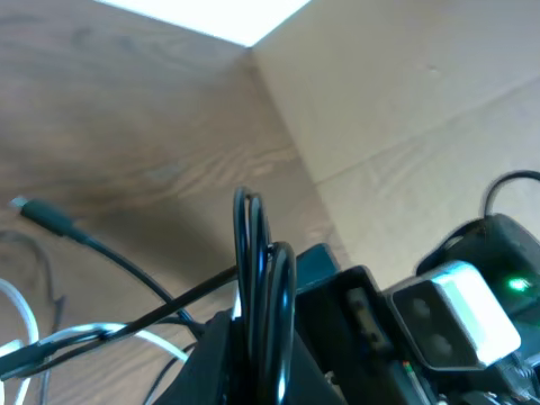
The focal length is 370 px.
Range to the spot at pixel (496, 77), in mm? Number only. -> 774
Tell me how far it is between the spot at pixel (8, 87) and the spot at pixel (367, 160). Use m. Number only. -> 0.746
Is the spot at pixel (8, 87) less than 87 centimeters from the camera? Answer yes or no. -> yes
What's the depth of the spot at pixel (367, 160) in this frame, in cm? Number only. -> 91.6
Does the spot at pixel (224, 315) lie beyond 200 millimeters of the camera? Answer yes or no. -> no
